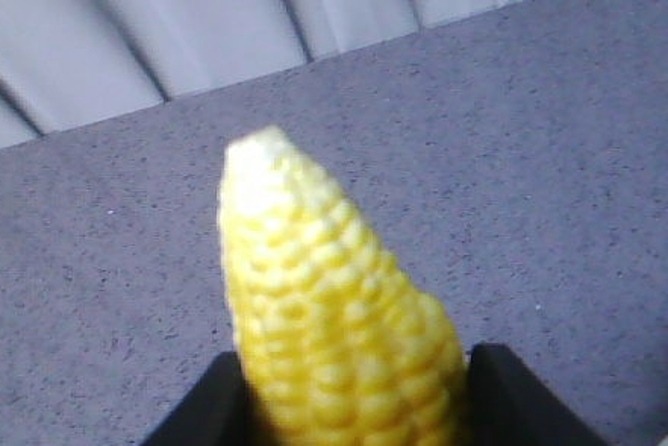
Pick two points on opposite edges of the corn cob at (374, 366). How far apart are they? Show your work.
True span ~ 3.3 cm
Opposite edges: (250, 385), (463, 354)
Span in the image = sqrt((463 - 250)**2 + (385 - 354)**2) = 215 px
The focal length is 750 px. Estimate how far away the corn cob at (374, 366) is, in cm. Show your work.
Depth = focal length * true span / span in the image = 750 * 3.3 / 215 = 11.5 cm
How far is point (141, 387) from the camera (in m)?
0.504
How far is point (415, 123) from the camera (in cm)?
56.0
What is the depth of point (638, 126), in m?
0.509
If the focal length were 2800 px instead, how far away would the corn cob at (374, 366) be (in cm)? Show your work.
Depth = focal length * true span / span in the image = 2800 * 3.3 / 215 = 43.0 cm
